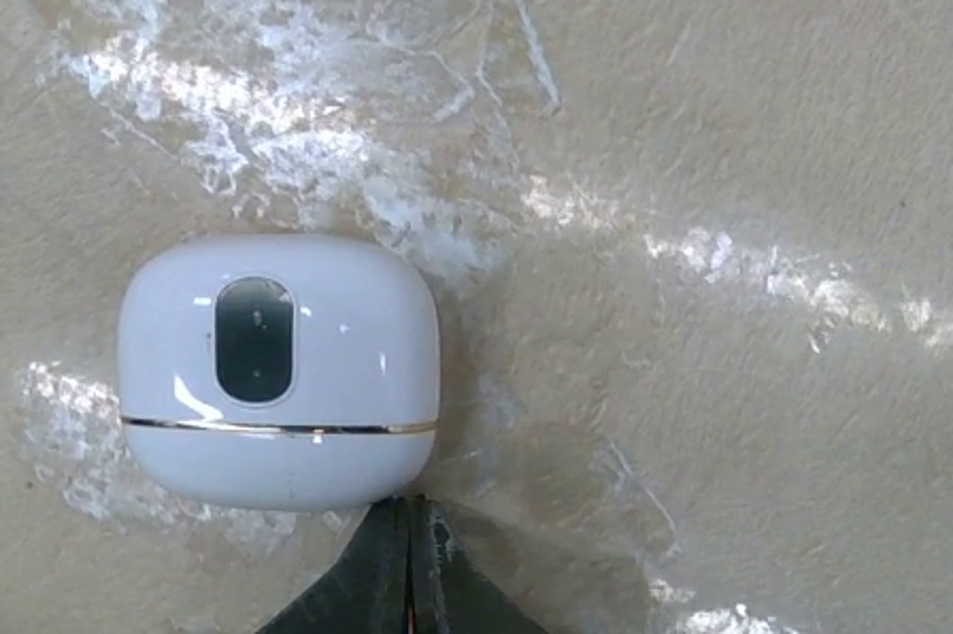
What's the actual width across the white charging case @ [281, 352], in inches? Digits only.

2.0

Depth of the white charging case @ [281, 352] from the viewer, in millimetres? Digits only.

127

